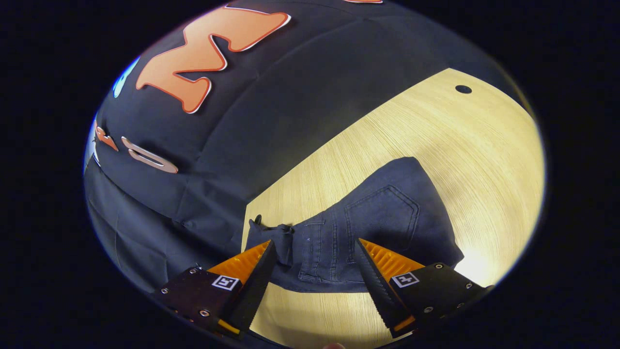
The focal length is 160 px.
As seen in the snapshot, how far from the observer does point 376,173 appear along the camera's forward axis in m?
0.219

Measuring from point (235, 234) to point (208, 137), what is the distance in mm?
705

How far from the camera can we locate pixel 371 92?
33.0 cm

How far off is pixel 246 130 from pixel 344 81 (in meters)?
0.286

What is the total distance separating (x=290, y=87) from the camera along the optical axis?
0.289m

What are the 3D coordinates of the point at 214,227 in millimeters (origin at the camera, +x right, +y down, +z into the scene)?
(-555, 320, 714)

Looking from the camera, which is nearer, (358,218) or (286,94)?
(358,218)

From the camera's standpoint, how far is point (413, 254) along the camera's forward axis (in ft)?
0.399

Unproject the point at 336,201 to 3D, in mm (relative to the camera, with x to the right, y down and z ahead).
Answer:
(55, 57, 328)

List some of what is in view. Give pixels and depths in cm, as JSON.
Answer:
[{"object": "back pocket", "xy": [382, 213], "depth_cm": 17.8}]

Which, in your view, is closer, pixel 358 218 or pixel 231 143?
pixel 358 218

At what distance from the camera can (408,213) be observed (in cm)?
14.9

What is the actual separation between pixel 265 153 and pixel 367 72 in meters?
0.390

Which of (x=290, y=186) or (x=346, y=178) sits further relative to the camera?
(x=290, y=186)

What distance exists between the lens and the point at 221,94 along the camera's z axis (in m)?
0.255

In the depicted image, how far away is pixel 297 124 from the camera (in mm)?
385

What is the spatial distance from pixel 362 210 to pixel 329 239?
0.270ft

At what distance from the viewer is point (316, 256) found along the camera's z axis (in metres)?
0.243
